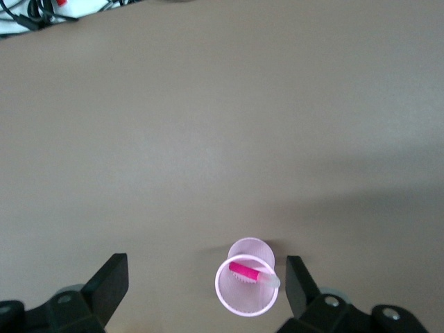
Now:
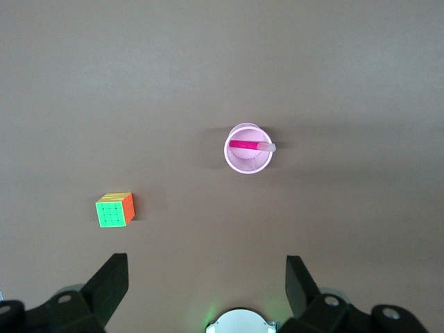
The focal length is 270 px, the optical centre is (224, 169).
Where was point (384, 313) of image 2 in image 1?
on the gripper
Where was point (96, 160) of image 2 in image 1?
hidden
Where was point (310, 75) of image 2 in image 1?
[311, 172]
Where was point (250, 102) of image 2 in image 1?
[245, 213]
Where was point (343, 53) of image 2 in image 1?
[347, 141]
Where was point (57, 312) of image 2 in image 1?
on the gripper
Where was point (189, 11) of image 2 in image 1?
[164, 126]
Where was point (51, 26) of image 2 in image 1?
[34, 162]
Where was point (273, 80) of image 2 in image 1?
[268, 184]
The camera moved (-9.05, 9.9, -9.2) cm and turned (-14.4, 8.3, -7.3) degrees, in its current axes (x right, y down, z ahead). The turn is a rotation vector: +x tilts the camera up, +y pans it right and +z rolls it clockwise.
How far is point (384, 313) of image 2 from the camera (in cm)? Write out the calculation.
Same point in image 1: it moves with the camera, so can't triangulate
Estimated depth ≈ 9.5 cm
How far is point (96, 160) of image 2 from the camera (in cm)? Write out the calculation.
Same point in image 1: hidden, so can't triangulate
Estimated depth ≈ 62.0 cm
